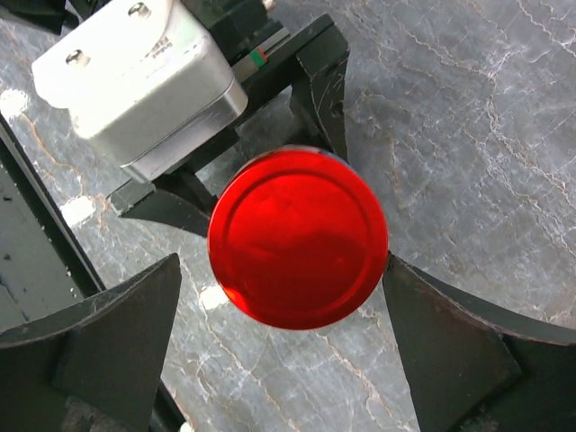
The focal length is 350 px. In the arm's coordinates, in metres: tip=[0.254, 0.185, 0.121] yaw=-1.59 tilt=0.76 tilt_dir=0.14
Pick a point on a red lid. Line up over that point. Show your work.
Red lid: at (299, 233)
Spot straight below the gripper: (281, 265)
Gap right in the picture ≈ 0.011 m
Gap up in the picture ≈ 0.018 m
Picture right, in the arm's axes = (cos(yaw), sin(yaw)) = (cos(-1.59), sin(-1.59)) = (-0.019, -1.000)
Picture up, in the arm's axes = (-sin(yaw), cos(yaw)) = (1.000, -0.019)
Move = gap right × picture right + gap up × picture up = 0.011 × (-0.019, -1.000) + 0.018 × (1.000, -0.019) = (0.018, -0.011) m
Target = tip + move = (0.254, 0.185) + (0.018, -0.011) = (0.272, 0.174) m
Length of the move = √(0.018² + (-0.011)²) = 0.021 m
Lined up before moving (within 0.02 m)? 0.021 ≥ 0.02, so no
